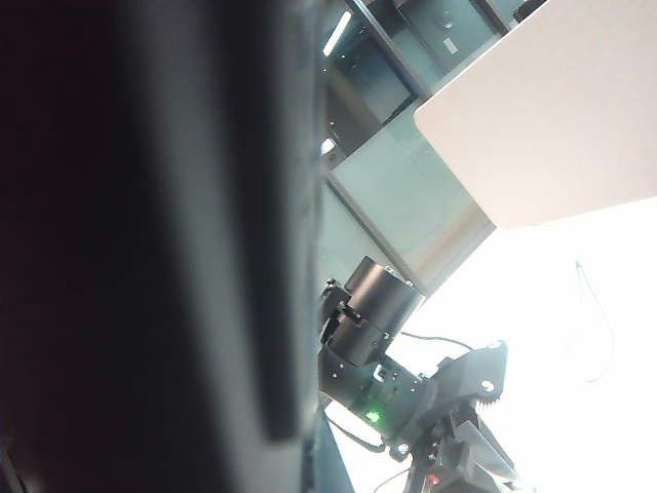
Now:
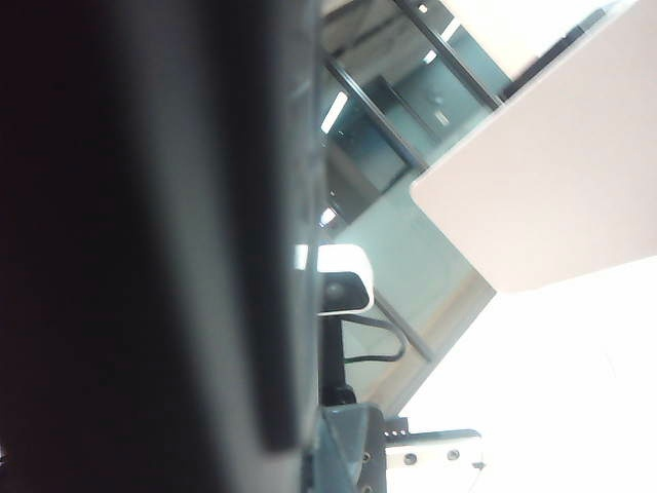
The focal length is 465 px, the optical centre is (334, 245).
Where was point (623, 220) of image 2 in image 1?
[631, 155]
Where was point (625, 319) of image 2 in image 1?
[621, 256]
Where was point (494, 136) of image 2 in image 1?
[505, 58]
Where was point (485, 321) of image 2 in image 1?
[478, 256]
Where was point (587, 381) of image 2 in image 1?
[576, 314]
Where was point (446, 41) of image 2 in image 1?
out of view
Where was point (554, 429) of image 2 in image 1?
[539, 359]
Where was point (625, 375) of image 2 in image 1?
[615, 310]
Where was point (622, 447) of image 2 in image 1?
[605, 377]
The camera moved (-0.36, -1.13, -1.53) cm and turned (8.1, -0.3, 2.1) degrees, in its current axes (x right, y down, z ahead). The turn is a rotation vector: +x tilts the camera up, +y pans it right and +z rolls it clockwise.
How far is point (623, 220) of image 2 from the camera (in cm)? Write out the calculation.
Same point in image 1: (631, 155)
Lens distortion: small
Without the rotation = (631, 155) rotated by (-8.1, 0.3, -2.1) degrees = (627, 211)
Parallax in y = 211 - 220 = -9 px, too small to triangulate
Estimated depth ≈ 71.1 cm
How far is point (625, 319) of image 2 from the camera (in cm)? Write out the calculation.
Same point in image 1: (621, 256)
Lens distortion: small
Without the rotation = (621, 256) rotated by (-8.1, 0.3, -2.1) degrees = (629, 312)
Parallax in y = 312 - 319 = -7 px, too small to triangulate
Estimated depth ≈ 66.2 cm
